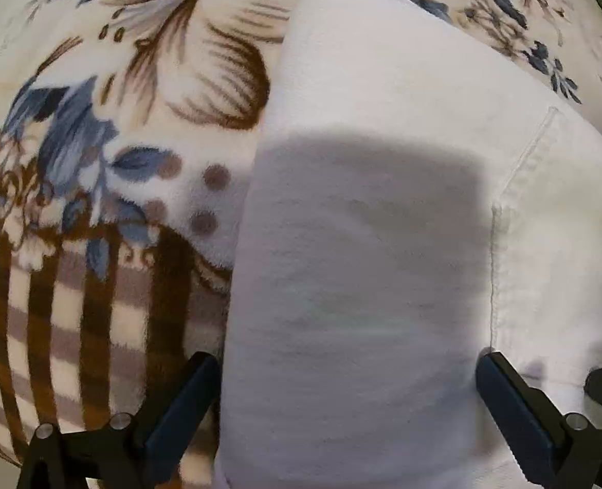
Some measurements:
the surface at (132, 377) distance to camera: 0.12 metres.
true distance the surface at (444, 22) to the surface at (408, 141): 0.10 metres.
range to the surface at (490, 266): 0.13 metres.
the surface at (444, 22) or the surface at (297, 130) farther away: The surface at (444, 22).
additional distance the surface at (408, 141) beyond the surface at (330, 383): 0.02 metres.
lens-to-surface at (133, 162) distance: 0.13 metres.
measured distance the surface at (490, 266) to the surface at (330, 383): 0.10 metres.
